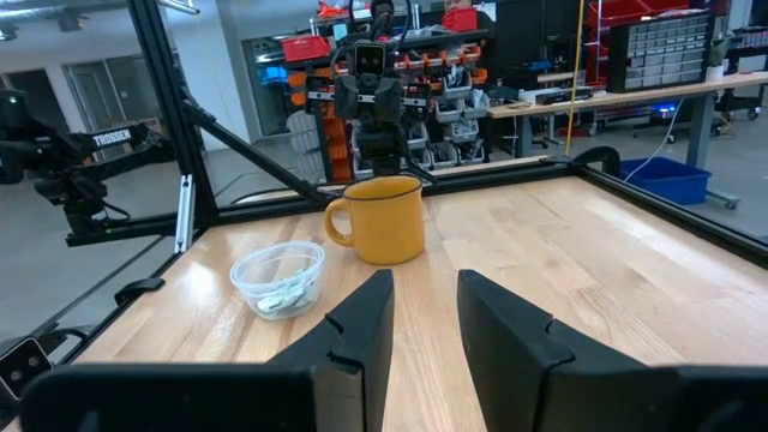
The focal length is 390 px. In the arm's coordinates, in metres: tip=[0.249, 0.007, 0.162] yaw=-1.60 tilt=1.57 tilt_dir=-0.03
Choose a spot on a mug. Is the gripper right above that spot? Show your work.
Mug: at (379, 202)
Spot straight below the gripper: below the image
Error right in the image ~ -0.032 m
Error up in the image ~ 0.352 m
Image right, in the arm's axes = (cos(yaw), sin(yaw)) = (cos(-1.60), sin(-1.60)) = (-0.029, -1.000)
Image up, in the arm's axes = (-sin(yaw), cos(yaw)) = (1.000, -0.029)
Move = error right * image right + error up * image up = -0.032 * (-0.029, -1.000) + 0.352 * (1.000, -0.029) = (0.353, 0.022) m
New position = tip + move = (0.249, 0.007) + (0.353, 0.022) = (0.602, 0.029) m
Length of the move = sqrt(0.353**2 + 0.022**2) = 0.354 m
Lined up (within 0.02 m)? 0.354 >= 0.02, so no
